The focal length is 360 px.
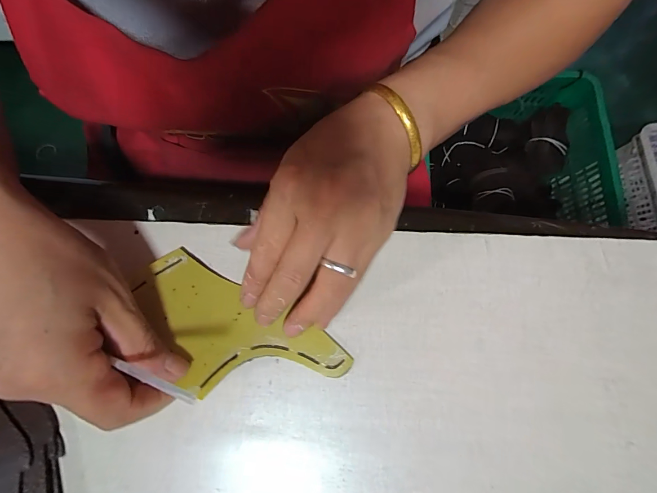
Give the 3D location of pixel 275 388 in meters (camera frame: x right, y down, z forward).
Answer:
(-0.034, 0.088, 0.223)

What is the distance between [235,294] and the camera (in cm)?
22.8

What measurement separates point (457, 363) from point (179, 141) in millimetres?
289

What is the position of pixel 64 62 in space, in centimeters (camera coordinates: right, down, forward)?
(-12.9, -8.9, 16.2)

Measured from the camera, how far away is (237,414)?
0.215 metres

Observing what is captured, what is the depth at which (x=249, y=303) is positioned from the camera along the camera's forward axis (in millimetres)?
221

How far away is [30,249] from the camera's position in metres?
0.154

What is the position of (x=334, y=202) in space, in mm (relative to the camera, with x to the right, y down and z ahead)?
(3, -23, 183)

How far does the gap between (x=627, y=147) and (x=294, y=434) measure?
101.2 cm

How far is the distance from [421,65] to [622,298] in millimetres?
206

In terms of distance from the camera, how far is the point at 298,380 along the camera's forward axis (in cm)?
22.5

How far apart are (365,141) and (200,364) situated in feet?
0.534

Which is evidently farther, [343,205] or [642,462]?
[642,462]

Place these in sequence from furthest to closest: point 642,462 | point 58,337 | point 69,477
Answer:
point 642,462 > point 69,477 > point 58,337

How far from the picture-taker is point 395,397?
22.8cm

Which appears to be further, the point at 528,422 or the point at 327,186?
the point at 528,422

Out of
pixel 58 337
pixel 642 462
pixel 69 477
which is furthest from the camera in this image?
pixel 642 462

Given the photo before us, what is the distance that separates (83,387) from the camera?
154mm

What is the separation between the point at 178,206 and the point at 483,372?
0.233 meters

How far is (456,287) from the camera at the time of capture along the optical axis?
24.3 cm

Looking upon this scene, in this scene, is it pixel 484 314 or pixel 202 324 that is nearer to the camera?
pixel 202 324

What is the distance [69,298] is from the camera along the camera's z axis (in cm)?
15.4

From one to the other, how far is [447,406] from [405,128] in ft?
0.568
